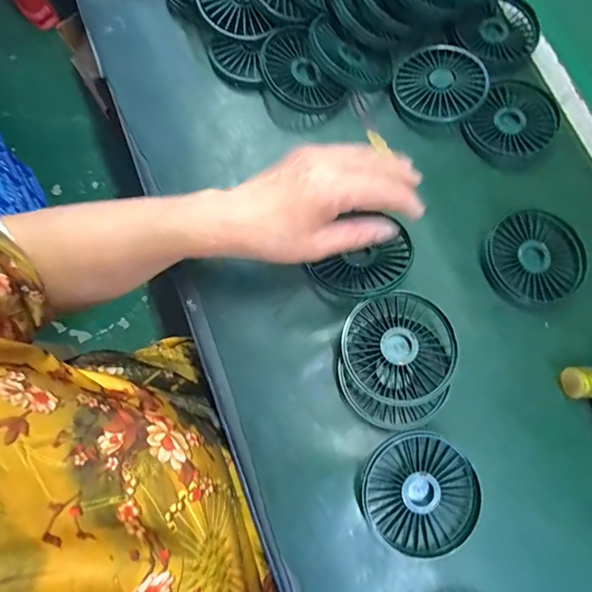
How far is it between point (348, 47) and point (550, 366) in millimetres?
342

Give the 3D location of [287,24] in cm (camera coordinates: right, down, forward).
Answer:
(-0.8, -25.6, 37.0)

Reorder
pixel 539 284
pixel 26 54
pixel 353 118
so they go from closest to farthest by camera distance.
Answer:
pixel 539 284 < pixel 353 118 < pixel 26 54

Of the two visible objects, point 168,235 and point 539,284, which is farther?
point 539,284

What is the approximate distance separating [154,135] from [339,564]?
42.3 centimetres

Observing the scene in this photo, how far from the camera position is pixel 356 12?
0.381 meters

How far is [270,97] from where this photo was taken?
378mm

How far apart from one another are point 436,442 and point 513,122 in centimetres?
30.5

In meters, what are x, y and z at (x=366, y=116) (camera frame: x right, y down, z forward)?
(0.068, -0.173, 0.380)

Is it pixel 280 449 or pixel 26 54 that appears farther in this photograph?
pixel 26 54

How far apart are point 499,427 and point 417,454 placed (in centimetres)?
7.4

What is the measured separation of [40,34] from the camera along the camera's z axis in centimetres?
116.2

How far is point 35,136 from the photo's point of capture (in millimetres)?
1199

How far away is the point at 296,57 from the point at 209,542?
0.405 m

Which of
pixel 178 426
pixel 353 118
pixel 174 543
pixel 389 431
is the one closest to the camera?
pixel 174 543

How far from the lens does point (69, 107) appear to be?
1172 mm

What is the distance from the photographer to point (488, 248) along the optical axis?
13.50 inches

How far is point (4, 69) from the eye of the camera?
1.180 m

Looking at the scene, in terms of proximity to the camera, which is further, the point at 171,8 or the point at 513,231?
the point at 171,8

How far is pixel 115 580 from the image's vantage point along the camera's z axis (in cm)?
17.4

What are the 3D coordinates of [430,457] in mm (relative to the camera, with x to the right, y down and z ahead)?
(104, 125, 302)

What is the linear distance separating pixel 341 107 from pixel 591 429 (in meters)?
0.350

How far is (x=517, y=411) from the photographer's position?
0.320 meters
